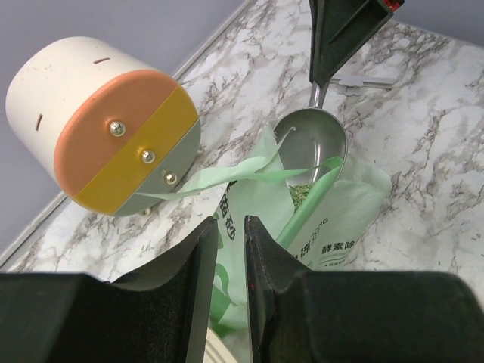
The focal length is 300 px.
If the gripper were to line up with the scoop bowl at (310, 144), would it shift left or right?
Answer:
right
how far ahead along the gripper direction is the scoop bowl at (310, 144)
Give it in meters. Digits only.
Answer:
0.157
